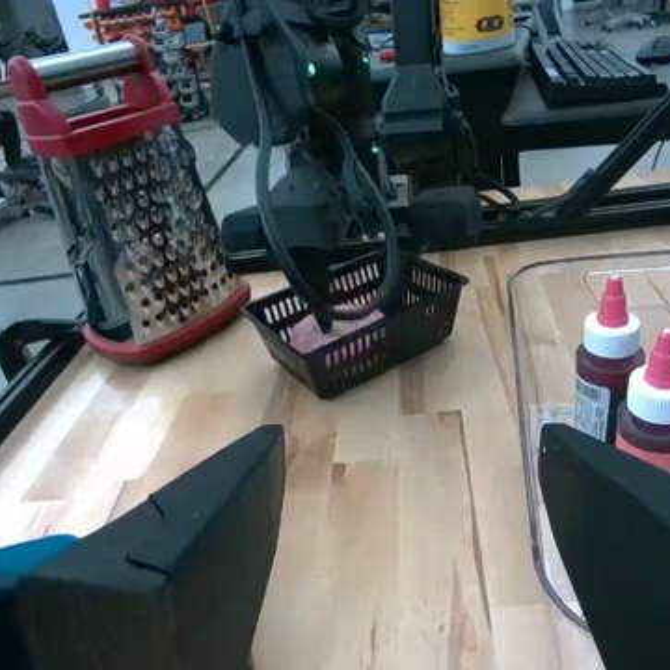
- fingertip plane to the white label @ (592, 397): 19.5 cm
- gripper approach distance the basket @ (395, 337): 33.2 cm
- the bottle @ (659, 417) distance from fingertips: 19.2 cm
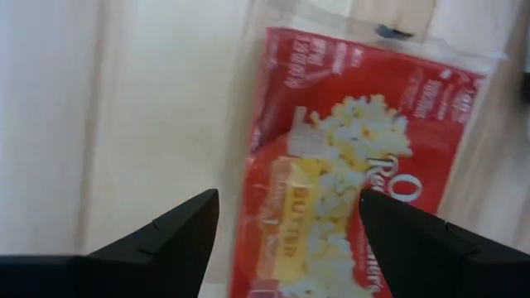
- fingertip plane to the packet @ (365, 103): 1.5 cm
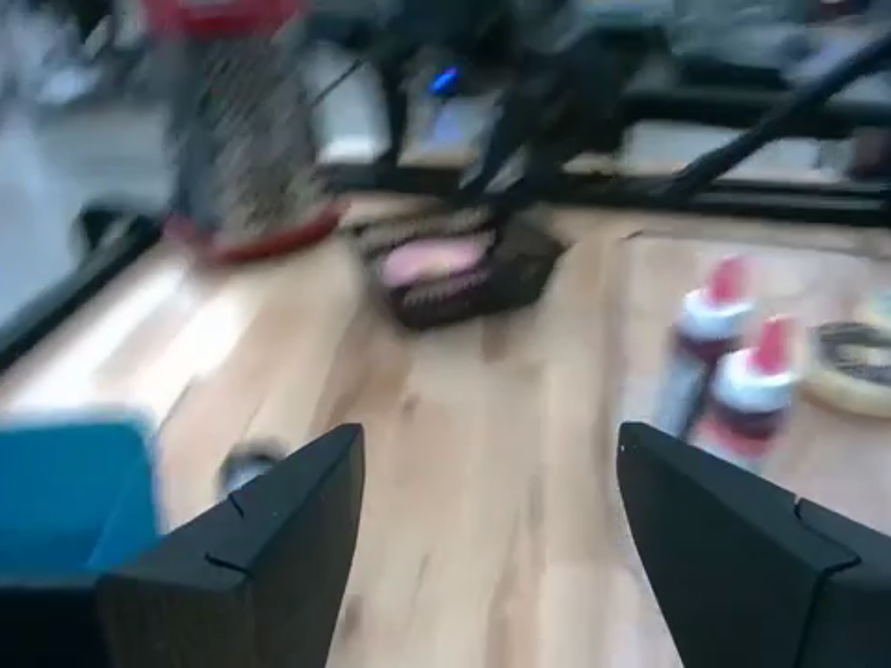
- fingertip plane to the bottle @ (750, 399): 13.3 cm
